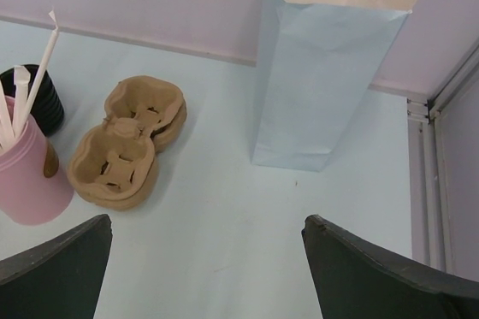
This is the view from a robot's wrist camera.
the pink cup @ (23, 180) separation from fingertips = 33.8 centimetres.
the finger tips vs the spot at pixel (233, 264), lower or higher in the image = Higher.
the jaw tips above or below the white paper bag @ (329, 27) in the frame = Below.
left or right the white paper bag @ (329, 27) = Right.
